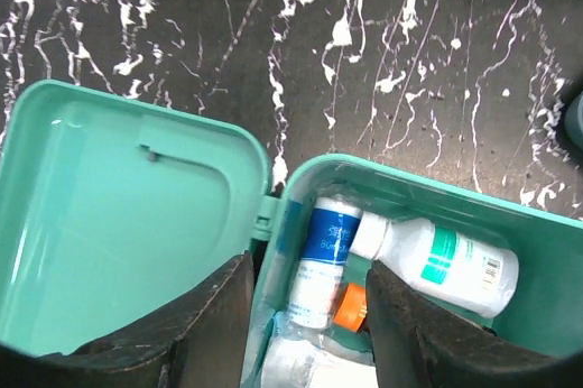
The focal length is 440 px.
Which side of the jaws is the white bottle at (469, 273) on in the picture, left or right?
Right
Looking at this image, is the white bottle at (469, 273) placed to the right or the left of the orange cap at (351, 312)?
Right
